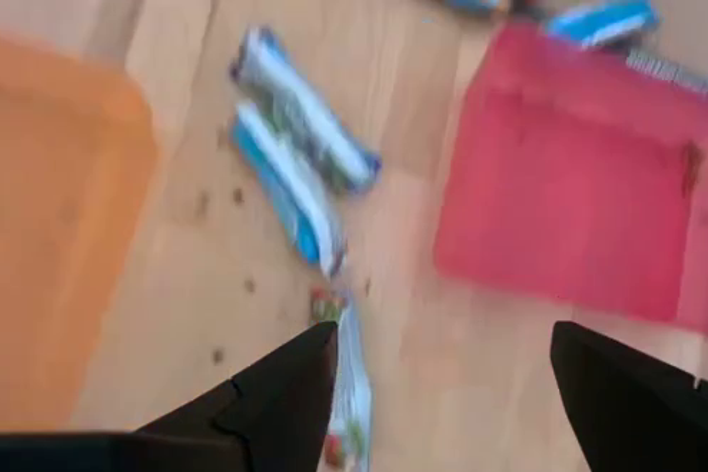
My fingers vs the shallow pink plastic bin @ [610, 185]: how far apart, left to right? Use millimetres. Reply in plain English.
Estimate: 173 mm to the right.
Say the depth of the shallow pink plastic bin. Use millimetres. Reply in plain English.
I'd estimate 407 mm.
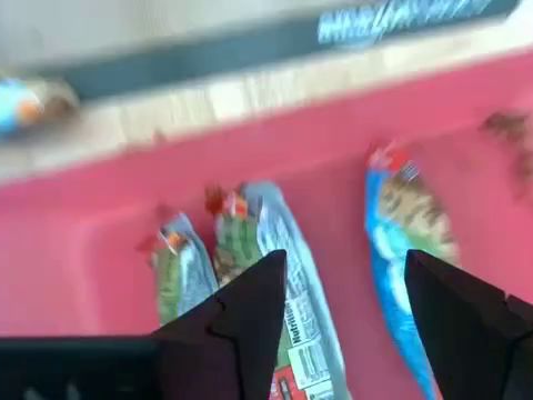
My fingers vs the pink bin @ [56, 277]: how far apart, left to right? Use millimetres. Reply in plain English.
Estimate: 137 mm to the left.
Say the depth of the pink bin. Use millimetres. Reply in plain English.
I'd estimate 176 mm.
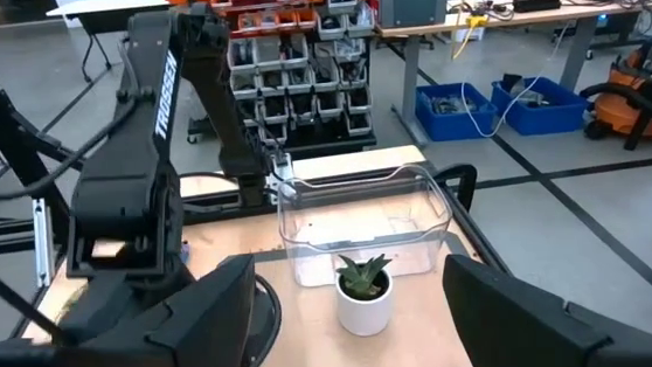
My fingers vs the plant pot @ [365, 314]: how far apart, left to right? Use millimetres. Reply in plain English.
Estimate: 56 mm to the right.
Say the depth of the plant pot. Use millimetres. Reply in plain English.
I'd estimate 489 mm.
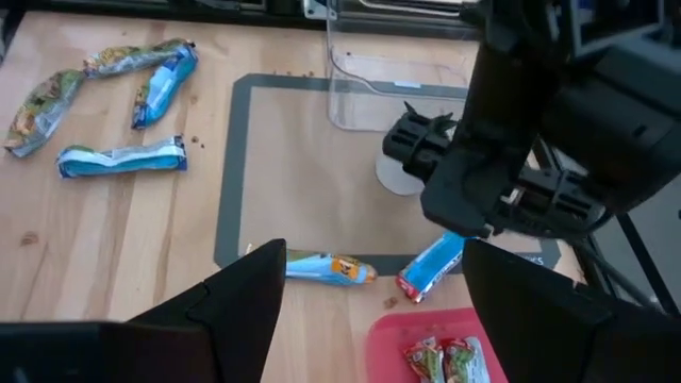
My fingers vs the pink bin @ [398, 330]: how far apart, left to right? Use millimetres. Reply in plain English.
Estimate: 49 mm to the right.
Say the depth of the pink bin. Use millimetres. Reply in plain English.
I'd estimate 362 mm.
